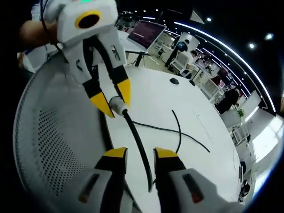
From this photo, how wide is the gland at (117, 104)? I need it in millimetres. Around 19 millimetres, I'd say.
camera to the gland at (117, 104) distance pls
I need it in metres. Close to 0.123 metres.
